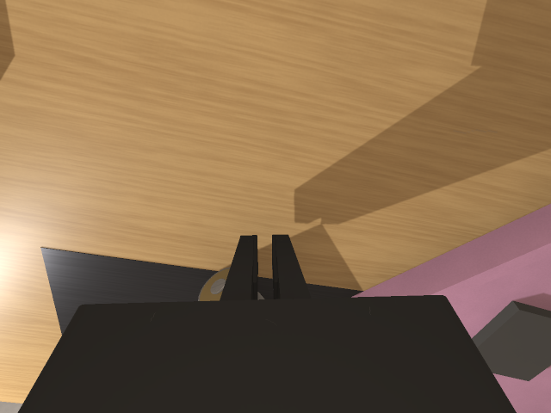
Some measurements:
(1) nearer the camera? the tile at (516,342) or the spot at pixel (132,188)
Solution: spot at pixel (132,188)
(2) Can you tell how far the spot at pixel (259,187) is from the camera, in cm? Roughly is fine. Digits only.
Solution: 16
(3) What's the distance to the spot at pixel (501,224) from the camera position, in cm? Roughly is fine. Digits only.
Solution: 17
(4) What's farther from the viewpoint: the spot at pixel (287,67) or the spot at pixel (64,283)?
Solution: spot at pixel (64,283)
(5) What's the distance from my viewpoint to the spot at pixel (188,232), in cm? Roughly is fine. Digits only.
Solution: 17
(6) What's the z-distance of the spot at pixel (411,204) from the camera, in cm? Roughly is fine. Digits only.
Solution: 16
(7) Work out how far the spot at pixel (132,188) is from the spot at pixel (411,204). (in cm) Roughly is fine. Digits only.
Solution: 13
